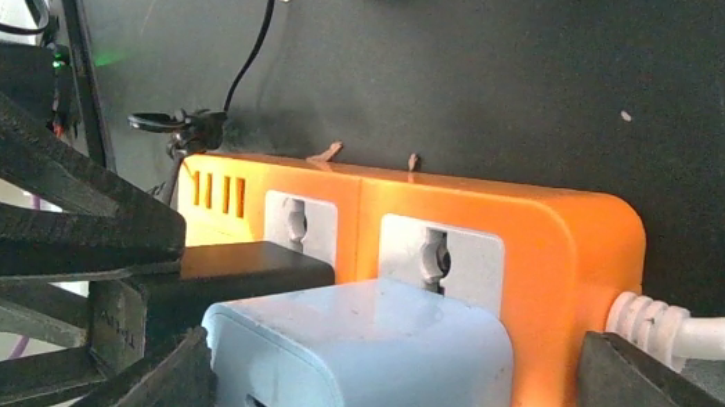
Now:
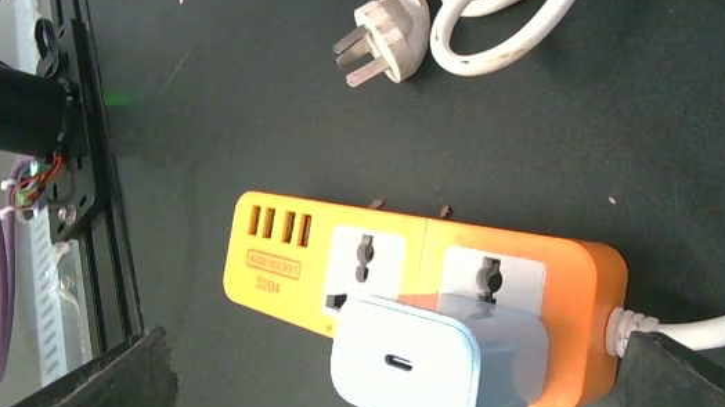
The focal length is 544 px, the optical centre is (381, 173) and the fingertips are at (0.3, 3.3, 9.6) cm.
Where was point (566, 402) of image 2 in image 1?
out of view
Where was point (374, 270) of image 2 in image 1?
[308, 246]
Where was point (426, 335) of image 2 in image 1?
[283, 374]
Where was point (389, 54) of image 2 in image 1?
out of view
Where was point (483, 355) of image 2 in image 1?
out of view
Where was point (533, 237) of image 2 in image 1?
[487, 198]
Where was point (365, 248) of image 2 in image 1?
[303, 217]
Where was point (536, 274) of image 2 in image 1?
[492, 254]
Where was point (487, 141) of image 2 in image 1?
[457, 57]
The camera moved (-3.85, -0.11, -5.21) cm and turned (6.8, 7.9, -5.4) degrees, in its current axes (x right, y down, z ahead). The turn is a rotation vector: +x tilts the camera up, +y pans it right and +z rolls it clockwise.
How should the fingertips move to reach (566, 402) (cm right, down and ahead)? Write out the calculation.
Match in image 1: out of view, so can't triangulate
Depth by eye ≈ 14.2 cm
Right of the camera = (x − centre x) × depth ÷ focal length = (566 − 381) × 14.2 ÷ 544 = 4.8 cm
Down from the camera = (y − centre y) × depth ÷ focal length = (402 − 173) × 14.2 ÷ 544 = 6.0 cm
Offset = (right, down, depth) − fingertips = (4.8, 6.0, 14.2) − (0.3, 3.3, 9.6) = (4.5, 2.7, 4.6) cm
Would closing now pinch that exact spot? no
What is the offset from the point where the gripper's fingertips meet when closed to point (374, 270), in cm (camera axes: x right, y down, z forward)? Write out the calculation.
Match in image 1: (308, 246)
Lens distortion: small
With the camera's turn undone = (308, 246) rotated by (-6.8, -7.9, 5.4) degrees = (217, 305)
Disparity in x = 217 − 374 = -157 px
Pixels from centre = 217 − 381 = -164 px
Depth = (focal length × move right − pixels from centre × move ahead) ÷ disparity = (544 × (-3.85) − (-164) × (-5.21)) ÷ (-157) = (-2094.4 − 854.44) ÷ (-157) = -2948.84 ÷ (-157) = 18.8 cm
Right of the camera = (x − centre x) × depth ÷ focal length = (374 − 381) × 18.8 ÷ 544 = -0.2 cm
Down from the camera = (y − centre y) × depth ÷ focal length = (270 − 173) × 18.8 ÷ 544 = 3.4 cm
Offset = (right, down, depth) − fingertips = (-0.2, 3.4, 18.8) − (0.3, 3.3, 9.6) = (-0.5, 0.1, 9.2) cm
Would closing now pinch that exact spot? no
